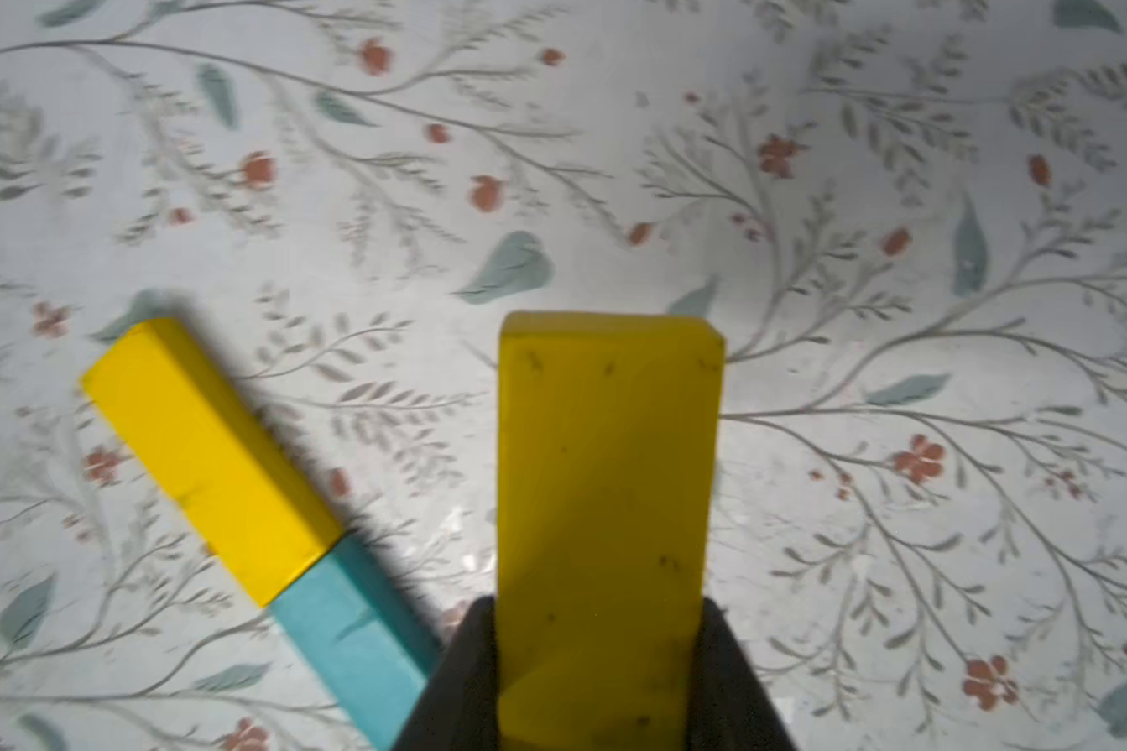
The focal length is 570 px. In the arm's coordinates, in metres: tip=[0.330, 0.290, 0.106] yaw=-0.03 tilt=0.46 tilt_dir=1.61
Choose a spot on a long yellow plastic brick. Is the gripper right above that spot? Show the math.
Long yellow plastic brick: at (610, 383)
Spot straight below the gripper: (607, 632)
Offset right in the image ≈ 0.001 m
Offset up in the image ≈ 0.042 m
Image right, in the arm's axes = (cos(yaw), sin(yaw)) = (cos(-0.03), sin(-0.03)) = (1.000, -0.030)
Image up, in the arm's axes = (-sin(yaw), cos(yaw)) = (0.030, 1.000)
Move = offset right · image right + offset up · image up = 0.001 · (1.000, -0.030) + 0.042 · (0.030, 1.000) = (0.002, 0.042) m
Goal = tip + move = (0.330, 0.290) + (0.002, 0.042) = (0.332, 0.332) m
Distance to move = √(0.002² + 0.042²) = 0.042 m
Lined up (within 0.02 m)? 0.042 ≥ 0.02, so no
